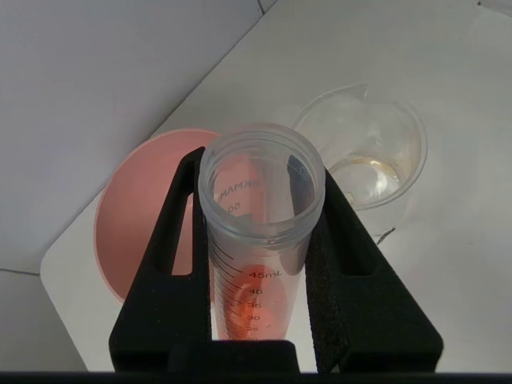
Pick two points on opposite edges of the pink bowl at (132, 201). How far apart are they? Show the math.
Physical size ≈ 13.0 cm
Edges: (100, 269), (180, 130)
Size in the image = √((180 − 100)² + (269 − 130)²) = 160 px
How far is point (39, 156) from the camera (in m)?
0.340
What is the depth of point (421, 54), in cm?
33.3
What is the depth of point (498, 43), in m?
0.310
